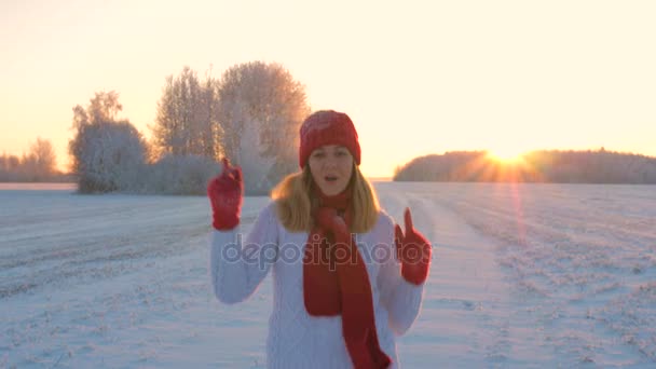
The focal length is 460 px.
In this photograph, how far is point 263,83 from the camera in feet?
110

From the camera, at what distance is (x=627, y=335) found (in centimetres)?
375

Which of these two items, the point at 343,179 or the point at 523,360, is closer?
the point at 343,179

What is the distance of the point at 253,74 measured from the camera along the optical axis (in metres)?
33.7

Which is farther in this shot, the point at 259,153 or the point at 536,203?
the point at 259,153

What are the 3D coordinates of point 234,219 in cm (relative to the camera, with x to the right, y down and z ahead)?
(-35, 13, 172)

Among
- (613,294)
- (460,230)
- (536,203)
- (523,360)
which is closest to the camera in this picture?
(523,360)

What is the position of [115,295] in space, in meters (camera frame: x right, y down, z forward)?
(-2.29, 1.20, 5.00)

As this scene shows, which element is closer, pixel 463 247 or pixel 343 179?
pixel 343 179

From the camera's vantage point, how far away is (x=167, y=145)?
33.6m

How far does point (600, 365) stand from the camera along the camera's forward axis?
10.5 ft

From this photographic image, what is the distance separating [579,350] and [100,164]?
3257 centimetres

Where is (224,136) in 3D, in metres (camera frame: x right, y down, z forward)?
(-7.03, -3.28, 31.50)

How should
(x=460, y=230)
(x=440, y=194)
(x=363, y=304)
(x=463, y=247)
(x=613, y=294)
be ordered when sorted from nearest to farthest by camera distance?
(x=363, y=304) → (x=613, y=294) → (x=463, y=247) → (x=460, y=230) → (x=440, y=194)

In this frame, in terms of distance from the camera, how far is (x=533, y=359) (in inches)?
130

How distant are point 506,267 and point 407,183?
127 feet

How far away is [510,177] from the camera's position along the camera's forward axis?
46.4m

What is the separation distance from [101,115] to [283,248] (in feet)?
114

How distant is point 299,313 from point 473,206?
51.8ft

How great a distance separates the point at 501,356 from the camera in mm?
3383

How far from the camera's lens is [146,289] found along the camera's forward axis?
17.2 feet

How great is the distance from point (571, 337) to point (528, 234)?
593cm

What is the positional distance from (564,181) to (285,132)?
27.1m
